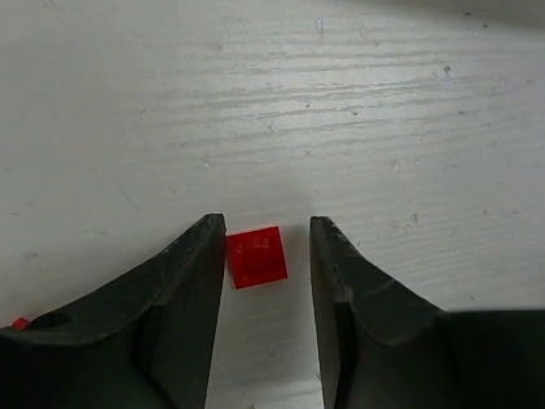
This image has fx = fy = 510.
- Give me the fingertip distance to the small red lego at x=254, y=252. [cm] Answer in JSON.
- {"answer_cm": 1.0}
